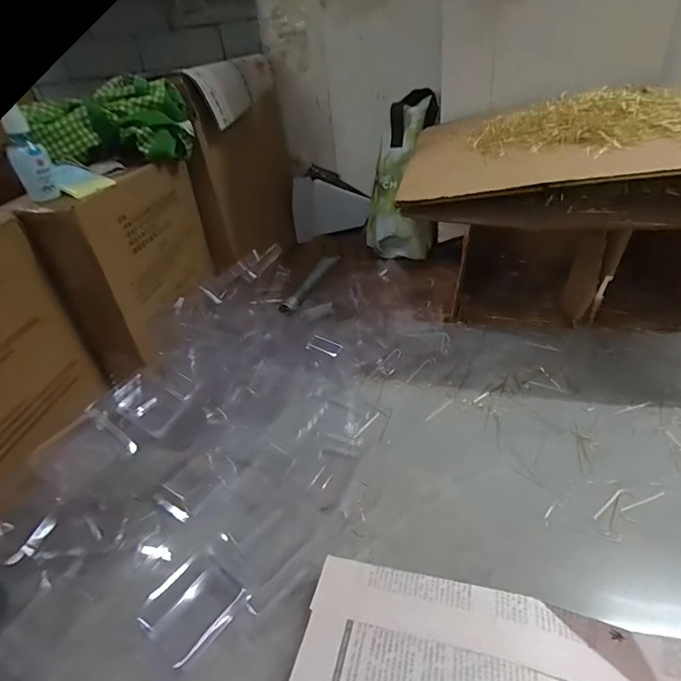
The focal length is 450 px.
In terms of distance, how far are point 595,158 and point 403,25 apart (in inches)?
21.56

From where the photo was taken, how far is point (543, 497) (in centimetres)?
45.8

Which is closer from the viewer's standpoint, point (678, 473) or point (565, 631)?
point (565, 631)

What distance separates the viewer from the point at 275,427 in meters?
0.57

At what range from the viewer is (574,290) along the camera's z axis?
68.6cm

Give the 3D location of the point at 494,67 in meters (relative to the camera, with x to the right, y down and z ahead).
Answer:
(0.258, -0.458, 0.757)

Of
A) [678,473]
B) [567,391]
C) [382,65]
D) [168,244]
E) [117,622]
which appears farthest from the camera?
[382,65]

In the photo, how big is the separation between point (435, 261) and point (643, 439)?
21.88 inches

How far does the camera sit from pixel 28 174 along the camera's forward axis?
0.50m

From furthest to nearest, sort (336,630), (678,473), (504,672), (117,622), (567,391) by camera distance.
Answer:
(567,391)
(678,473)
(117,622)
(336,630)
(504,672)

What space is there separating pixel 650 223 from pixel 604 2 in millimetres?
422

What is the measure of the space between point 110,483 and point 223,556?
0.18 metres

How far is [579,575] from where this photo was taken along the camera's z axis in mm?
394

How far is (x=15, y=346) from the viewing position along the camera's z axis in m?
0.51

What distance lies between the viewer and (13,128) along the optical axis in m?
0.49

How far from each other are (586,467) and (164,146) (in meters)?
0.70

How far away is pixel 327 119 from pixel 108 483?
831 millimetres

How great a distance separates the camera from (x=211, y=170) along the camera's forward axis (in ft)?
2.47

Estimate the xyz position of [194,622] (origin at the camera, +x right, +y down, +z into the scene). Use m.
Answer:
(-0.125, 0.240, 0.385)

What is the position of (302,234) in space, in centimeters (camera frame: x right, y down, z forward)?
(-8.9, -25.0, 106.5)

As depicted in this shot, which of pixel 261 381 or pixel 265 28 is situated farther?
pixel 265 28

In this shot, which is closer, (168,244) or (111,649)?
(111,649)

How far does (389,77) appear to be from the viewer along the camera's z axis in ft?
3.02
